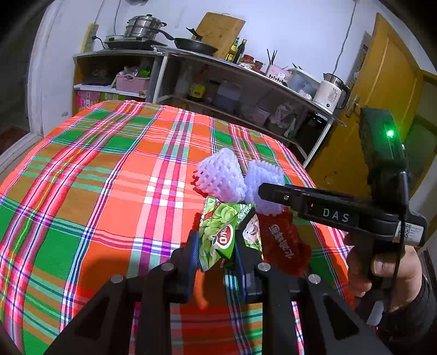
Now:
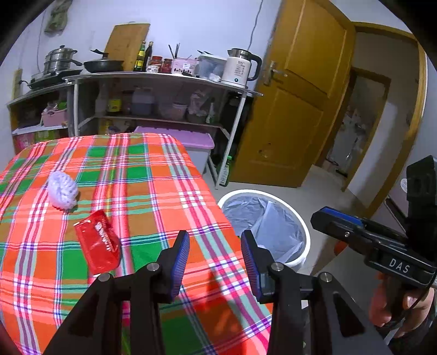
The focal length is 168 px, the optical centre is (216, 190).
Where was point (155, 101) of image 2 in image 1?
[239, 100]
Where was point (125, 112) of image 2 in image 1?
[205, 101]
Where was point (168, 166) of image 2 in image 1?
[300, 179]
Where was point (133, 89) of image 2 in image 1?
[220, 81]
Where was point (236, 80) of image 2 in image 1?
[328, 105]
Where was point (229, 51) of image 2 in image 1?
[324, 74]
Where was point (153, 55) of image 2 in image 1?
[245, 53]
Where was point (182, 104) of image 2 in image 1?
[265, 111]
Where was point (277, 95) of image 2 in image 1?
[353, 129]
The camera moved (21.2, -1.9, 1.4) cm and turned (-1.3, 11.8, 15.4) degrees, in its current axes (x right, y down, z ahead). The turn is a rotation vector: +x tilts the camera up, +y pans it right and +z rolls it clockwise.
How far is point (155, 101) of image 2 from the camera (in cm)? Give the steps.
In image 1: (239, 100)
Lens distortion: too large to triangulate
Estimated depth: about 104.8 cm
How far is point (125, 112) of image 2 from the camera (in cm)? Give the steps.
In image 1: (205, 101)
Lens distortion: too large to triangulate
Estimated depth: about 101.2 cm
